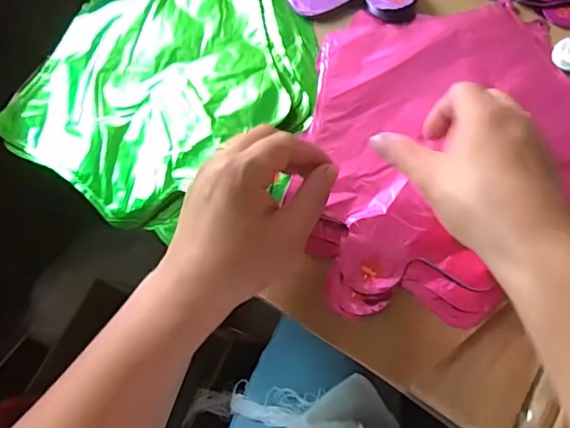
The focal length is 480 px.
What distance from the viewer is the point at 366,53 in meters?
0.390

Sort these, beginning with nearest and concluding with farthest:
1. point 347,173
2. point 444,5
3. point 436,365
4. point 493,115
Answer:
point 493,115 → point 436,365 → point 347,173 → point 444,5

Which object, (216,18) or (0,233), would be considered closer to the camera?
(216,18)

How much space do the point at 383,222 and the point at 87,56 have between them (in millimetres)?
312

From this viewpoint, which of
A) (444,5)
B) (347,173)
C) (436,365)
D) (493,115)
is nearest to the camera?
(493,115)

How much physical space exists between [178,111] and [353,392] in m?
0.324

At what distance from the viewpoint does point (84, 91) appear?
0.442m

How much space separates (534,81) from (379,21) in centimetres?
14.4

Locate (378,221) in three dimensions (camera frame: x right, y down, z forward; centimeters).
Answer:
(6.8, 0.5, 33.7)

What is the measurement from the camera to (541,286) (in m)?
0.206

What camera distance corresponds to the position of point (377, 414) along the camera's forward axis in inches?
19.97

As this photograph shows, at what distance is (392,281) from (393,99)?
14.6cm

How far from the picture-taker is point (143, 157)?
0.404m

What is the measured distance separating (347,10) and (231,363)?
0.587 m

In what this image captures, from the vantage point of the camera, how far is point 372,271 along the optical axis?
330mm

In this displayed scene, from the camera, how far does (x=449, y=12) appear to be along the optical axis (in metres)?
0.394

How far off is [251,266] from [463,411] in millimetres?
163

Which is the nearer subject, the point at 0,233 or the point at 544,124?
the point at 544,124

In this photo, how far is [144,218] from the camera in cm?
39.2

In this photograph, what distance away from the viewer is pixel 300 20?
42.2 cm

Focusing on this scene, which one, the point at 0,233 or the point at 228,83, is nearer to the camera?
the point at 228,83

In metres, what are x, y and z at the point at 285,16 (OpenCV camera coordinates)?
(0.002, -0.181, 0.427)

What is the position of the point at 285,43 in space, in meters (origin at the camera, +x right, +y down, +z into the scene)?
(0.003, -0.151, 0.416)
